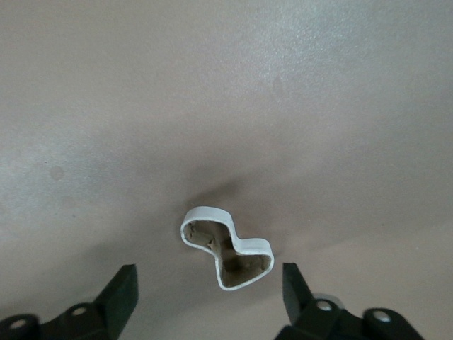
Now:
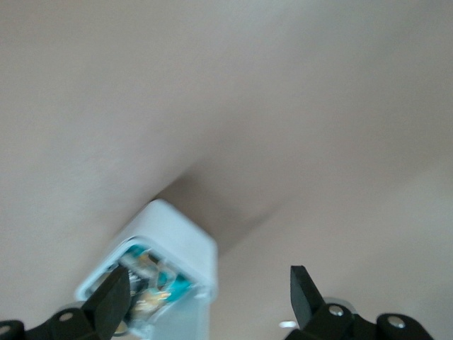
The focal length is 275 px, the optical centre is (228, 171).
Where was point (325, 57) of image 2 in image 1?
[319, 213]
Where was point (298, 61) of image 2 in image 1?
[261, 203]
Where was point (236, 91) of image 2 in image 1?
[117, 212]
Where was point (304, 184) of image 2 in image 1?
out of view
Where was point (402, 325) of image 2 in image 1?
on the gripper
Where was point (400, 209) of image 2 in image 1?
out of view
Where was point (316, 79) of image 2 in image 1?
[287, 248]
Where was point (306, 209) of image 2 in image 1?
out of view
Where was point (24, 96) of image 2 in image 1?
out of view
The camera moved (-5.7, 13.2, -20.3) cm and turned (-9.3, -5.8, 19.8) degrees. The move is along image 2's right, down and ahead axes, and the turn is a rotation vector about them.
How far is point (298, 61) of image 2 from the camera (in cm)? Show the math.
In image 1: (261, 203)
Lens distortion: small
Corrected for the turn = (261, 203) rotated by (9.3, 5.8, -19.8) degrees = (290, 141)
Shift in y = 141 - 61 = 80 px
Pixels from centre = 141 - 171 = -30 px
Depth = (focal length * move down - pixels from centre * move ahead) / shift = (275 * 13.2 - (-30) * (-20.3)) / 80 = (3630 - 609) / 80 = 3021 / 80 = 37.8 cm
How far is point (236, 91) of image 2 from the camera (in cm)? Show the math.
In image 1: (117, 212)
Lens distortion: small
Corrected for the turn = (117, 212) rotated by (9.3, 5.8, -19.8) degrees = (161, 196)
Shift in y = 196 - 91 = 105 px
Pixels from centre = 196 - 171 = 25 px
Depth = (focal length * move down - pixels from centre * move ahead) / shift = (275 * 13.2 - 25 * (-20.3)) / 105 = (3630 - (-507.5)) / 105 = 4137.5 / 105 = 39.4 cm
